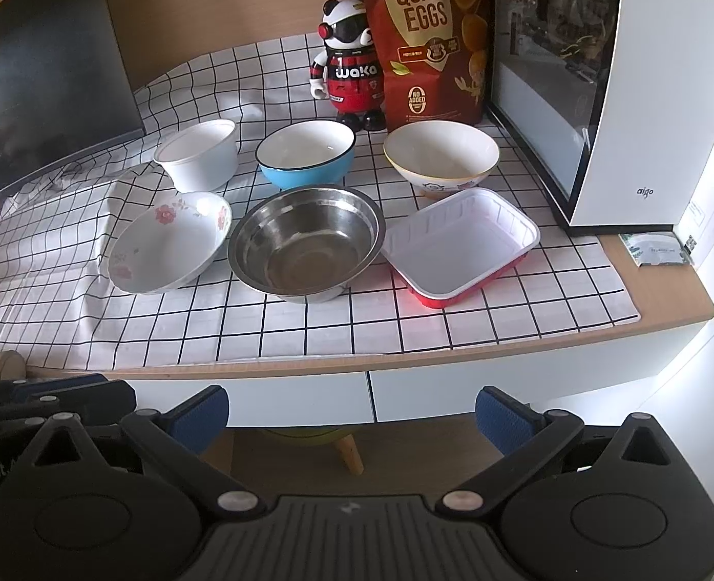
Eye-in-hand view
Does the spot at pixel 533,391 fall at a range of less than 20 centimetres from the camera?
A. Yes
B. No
B

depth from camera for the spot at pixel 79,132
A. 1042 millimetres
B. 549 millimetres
B

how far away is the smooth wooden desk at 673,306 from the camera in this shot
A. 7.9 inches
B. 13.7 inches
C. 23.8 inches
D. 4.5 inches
B

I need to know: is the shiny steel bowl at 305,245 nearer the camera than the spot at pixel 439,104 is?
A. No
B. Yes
B

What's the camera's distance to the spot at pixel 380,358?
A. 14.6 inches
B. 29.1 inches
A

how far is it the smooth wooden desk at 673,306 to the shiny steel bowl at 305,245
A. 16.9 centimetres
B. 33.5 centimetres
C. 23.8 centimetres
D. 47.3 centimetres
D

